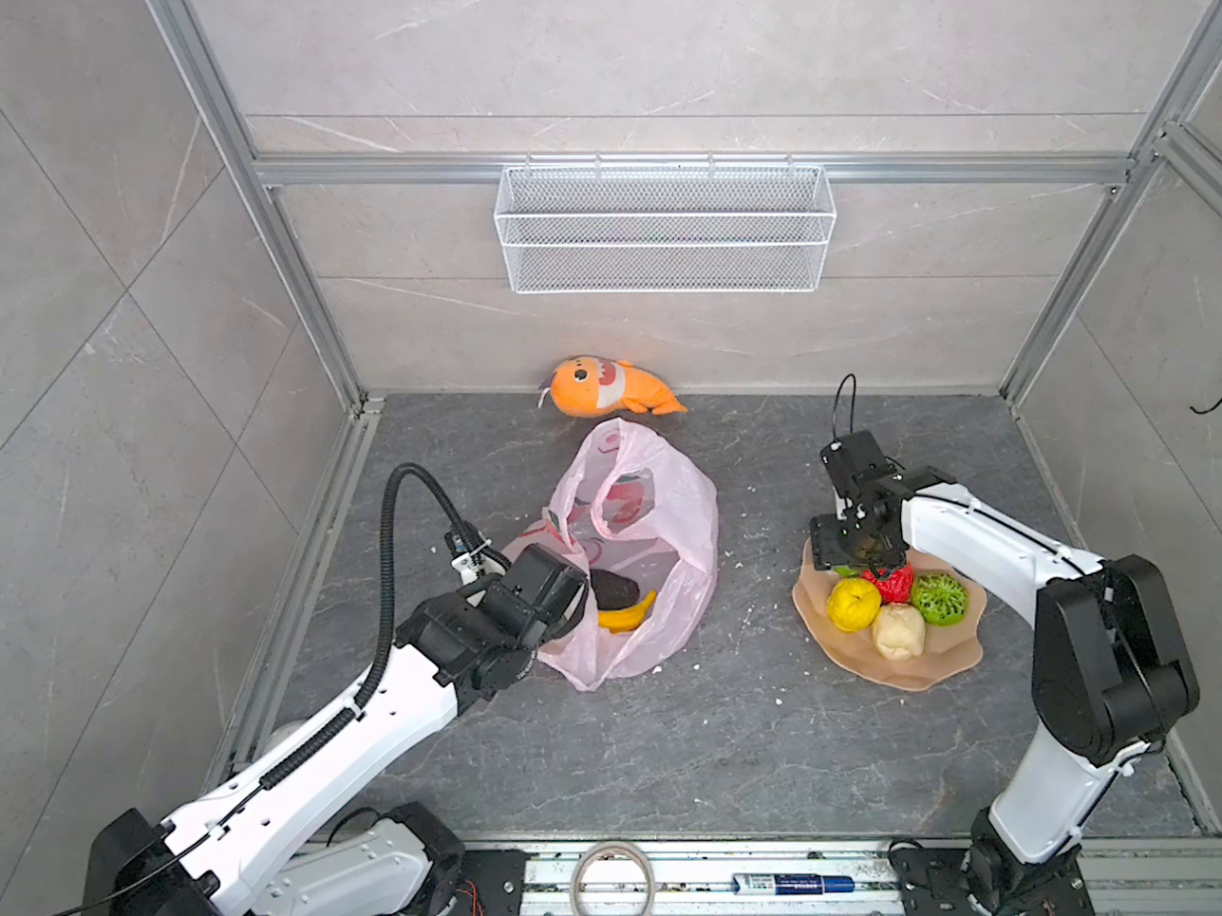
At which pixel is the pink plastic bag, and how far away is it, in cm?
(643, 518), 84.0 cm
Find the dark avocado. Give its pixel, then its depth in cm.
(611, 590), 93.3 cm
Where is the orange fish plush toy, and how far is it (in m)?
(583, 387), 1.121 m
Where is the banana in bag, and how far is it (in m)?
(617, 618), 0.935 m
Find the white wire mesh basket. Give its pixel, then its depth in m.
(765, 239), 0.899 m
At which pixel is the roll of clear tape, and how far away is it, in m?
(610, 845), 0.761 m
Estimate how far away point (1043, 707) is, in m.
0.528
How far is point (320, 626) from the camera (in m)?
0.957
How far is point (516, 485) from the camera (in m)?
1.100
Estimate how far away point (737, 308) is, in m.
1.135
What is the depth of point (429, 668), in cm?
50.9
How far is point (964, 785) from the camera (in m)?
0.824
